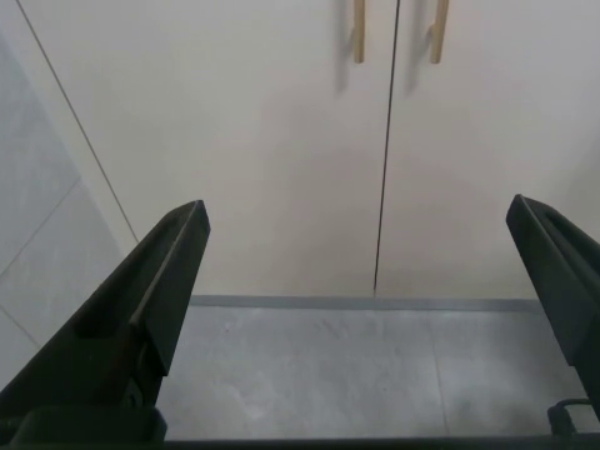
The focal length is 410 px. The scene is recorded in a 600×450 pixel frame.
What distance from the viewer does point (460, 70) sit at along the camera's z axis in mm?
403

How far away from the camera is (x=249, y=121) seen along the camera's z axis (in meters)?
0.463

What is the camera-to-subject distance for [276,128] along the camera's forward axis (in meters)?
0.465

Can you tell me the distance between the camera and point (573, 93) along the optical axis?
0.410 meters

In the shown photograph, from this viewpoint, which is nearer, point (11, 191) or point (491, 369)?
point (11, 191)

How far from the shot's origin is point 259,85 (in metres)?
0.433

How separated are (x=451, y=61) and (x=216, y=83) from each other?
0.242 m

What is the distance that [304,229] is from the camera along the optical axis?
22.39 inches

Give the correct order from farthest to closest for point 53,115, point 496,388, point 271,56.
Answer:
point 496,388, point 53,115, point 271,56

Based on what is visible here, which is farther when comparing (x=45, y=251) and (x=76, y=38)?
(x=45, y=251)

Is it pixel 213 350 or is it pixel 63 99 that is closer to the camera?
pixel 63 99

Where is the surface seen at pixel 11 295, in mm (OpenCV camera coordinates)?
(-317, 78, 469)

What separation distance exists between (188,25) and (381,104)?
207mm

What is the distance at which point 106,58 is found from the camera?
428mm

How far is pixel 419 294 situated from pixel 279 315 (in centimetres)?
26.8

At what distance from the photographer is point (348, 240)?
57.9cm

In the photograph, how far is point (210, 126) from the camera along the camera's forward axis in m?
0.471

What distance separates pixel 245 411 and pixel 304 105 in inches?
19.54

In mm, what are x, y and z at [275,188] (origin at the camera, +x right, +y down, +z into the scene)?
(-30, -47, 524)

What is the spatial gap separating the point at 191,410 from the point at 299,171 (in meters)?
0.444

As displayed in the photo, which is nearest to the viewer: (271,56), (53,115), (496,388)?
(271,56)

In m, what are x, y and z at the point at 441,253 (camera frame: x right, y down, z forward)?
(0.210, 0.041, 0.587)

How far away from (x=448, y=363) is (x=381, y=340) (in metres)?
0.120
